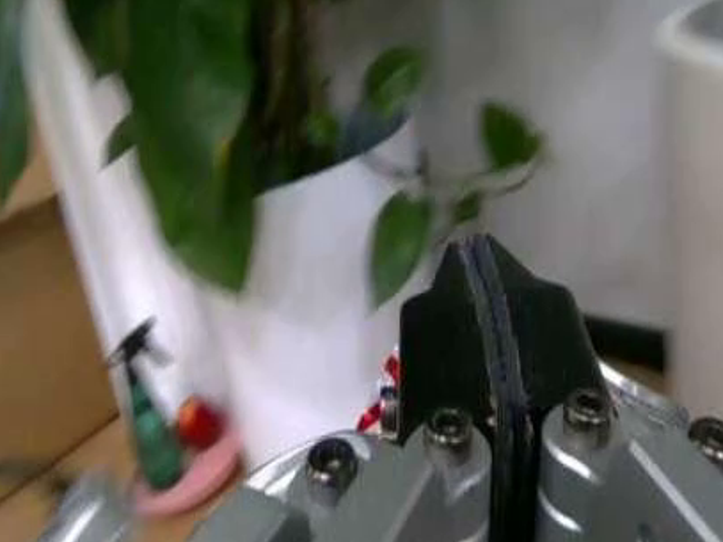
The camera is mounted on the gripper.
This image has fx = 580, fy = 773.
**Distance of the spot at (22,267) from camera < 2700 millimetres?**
Yep.

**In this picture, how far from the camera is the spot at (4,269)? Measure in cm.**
117.0 centimetres.

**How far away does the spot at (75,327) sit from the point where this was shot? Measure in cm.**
125.4 centimetres.

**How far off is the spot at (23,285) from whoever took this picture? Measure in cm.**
119.0 centimetres.

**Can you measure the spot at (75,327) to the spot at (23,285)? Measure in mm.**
115 millimetres.

